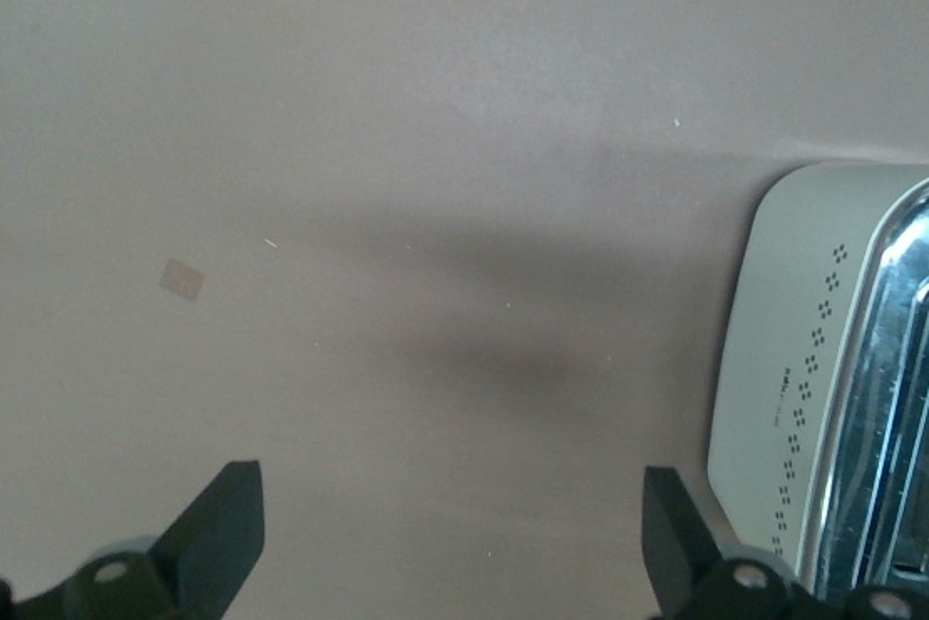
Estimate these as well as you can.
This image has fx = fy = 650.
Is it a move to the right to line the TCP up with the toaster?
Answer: yes
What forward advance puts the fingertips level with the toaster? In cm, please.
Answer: about 9.8cm
